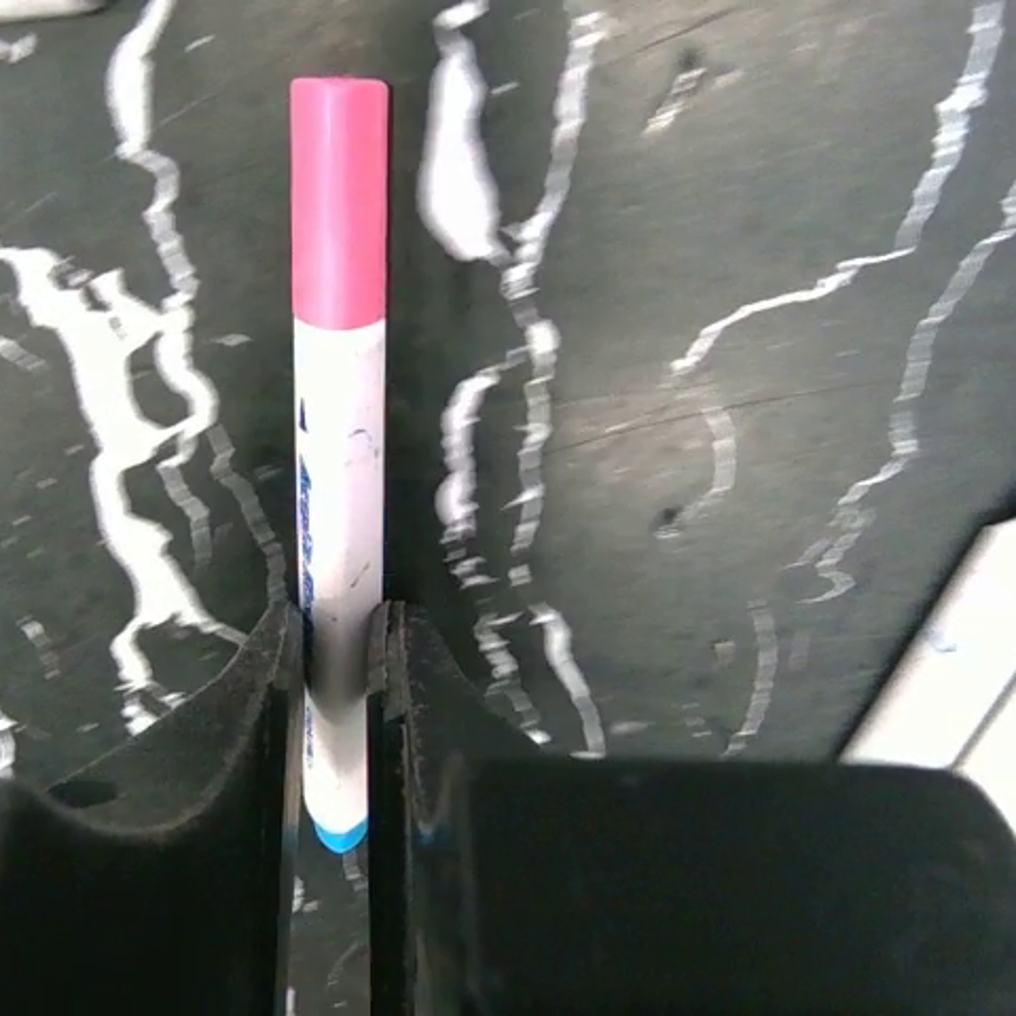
<question>What's your best estimate of how long the pink cap @ (335, 104) is? Reply in plain English.</question>
<answer>Roughly 3.0cm.</answer>
<question>Estimate the camera's range to the pink cap @ (335, 104). Reply in plain English.</question>
<answer>I'd estimate 10.9cm.</answer>
<question>How wide does the pink cap @ (335, 104) measure? Reply in plain English.</question>
<answer>About 1.2cm, judging by the image.</answer>
